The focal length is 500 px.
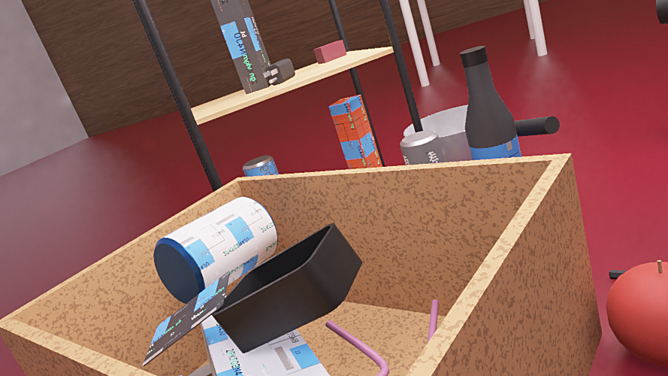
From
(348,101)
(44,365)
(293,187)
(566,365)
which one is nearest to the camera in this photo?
(566,365)

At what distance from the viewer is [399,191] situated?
1.587 feet

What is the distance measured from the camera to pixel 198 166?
167.3 centimetres

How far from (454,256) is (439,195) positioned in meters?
0.065

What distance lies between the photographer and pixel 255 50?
74.0cm

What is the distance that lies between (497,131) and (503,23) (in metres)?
2.287

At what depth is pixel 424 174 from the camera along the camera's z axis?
458 mm

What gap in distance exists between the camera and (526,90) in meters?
1.257

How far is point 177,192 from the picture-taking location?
4.685 ft

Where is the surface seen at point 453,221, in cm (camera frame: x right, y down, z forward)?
(11.0, 3.1, 46.2)

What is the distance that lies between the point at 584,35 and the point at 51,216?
1875 millimetres

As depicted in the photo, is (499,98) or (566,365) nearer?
(566,365)

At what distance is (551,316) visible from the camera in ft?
1.103

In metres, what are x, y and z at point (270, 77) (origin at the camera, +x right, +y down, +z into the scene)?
(-0.095, -0.165, 0.747)

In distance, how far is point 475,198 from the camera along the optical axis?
0.438 m

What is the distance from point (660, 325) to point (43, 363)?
0.457 metres

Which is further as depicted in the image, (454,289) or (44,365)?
(454,289)
